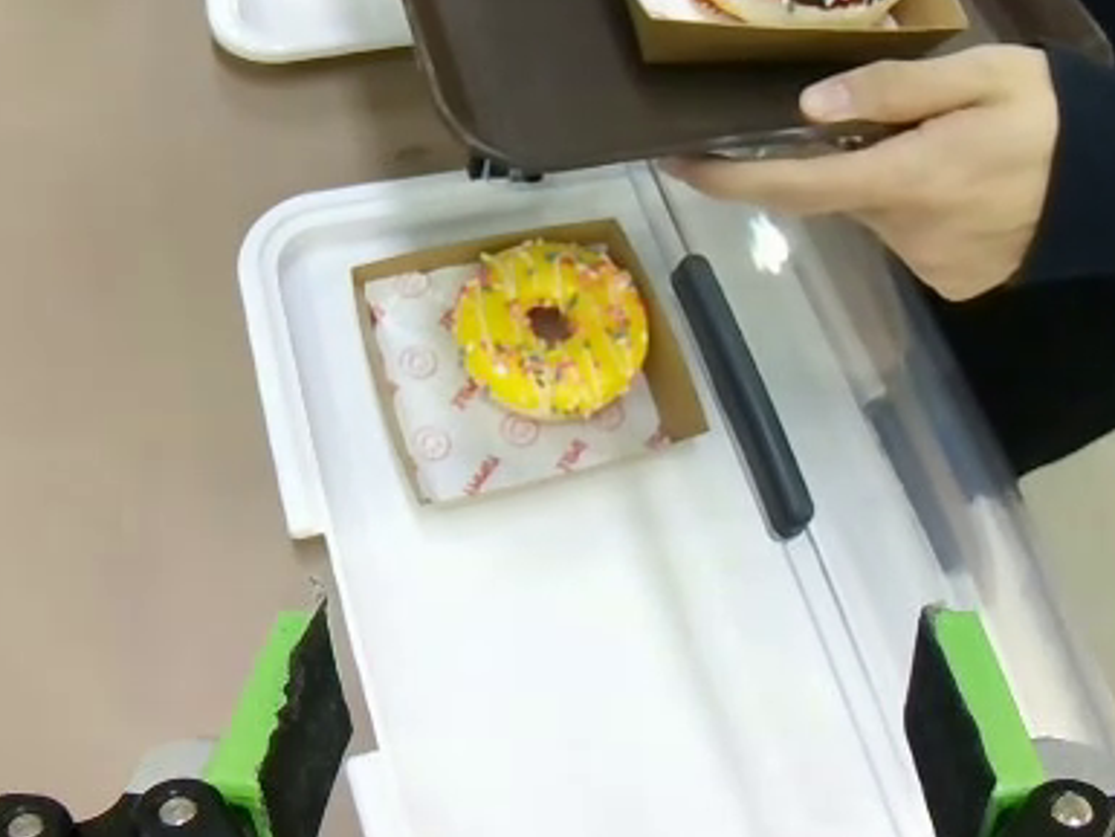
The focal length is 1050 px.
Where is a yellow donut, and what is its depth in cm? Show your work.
Location: (548, 320)
Edge pixels: (456, 330), (647, 330)
Apparent size = 647 - 456 = 191 px
True size ≈ 9.2 cm
Distance from the camera = focal length × true size / apparent size = 1050 × 9.2 / 191 = 50.6 cm
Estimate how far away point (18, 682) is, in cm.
39.9
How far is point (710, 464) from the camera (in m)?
0.514
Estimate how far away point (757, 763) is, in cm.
44.2
